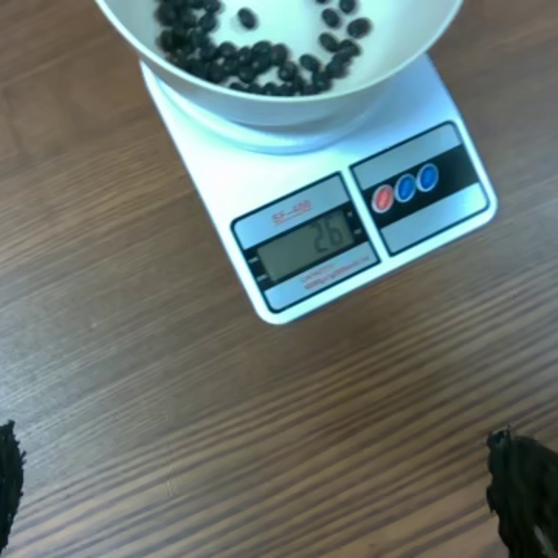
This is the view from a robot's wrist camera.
Question: What planar move lines the claw up with the bowl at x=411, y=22, no forward motion? A rough figure will do.
Answer: right 0.07 metres; up 0.08 metres

Question: Distance between end-effector fingertips and the small white rectangular scale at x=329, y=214? A rough figure will do.
Answer: 0.20 metres

Question: Forward distance along the approach axis, fingertips to the bowl? A rough figure will do.
Answer: 0.19 metres

